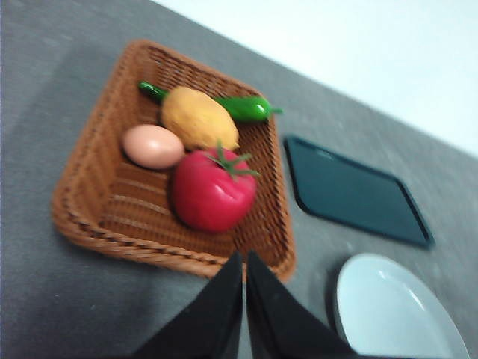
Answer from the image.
Someone faces the lens and wants the green pepper seen at x=252, y=108. Starting from the egg seen at x=151, y=146, which way should they reach, their left or right? Answer: Left
Which direction, right or left, would you tug the basket seen at x=110, y=203 to get it farther from the middle of the image? Answer: Left
If a scanner swept across the photo starting from its left edge, which would it reach first, the egg seen at x=151, y=146 or the green pepper seen at x=252, y=108? Answer: The egg
